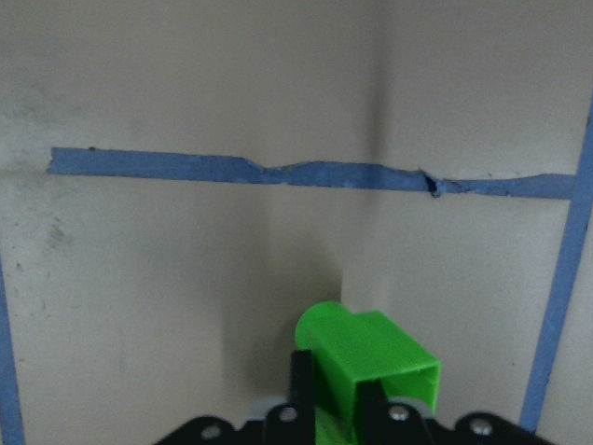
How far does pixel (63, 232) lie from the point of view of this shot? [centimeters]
Close to 17.5 centimeters.

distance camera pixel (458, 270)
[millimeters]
Around 187 millimeters.

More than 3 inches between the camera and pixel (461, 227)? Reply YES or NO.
YES

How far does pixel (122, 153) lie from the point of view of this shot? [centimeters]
About 16.8 centimeters.

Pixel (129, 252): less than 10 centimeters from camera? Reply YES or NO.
NO

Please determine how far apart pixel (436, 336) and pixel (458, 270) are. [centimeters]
I'd say 3.3 centimeters.

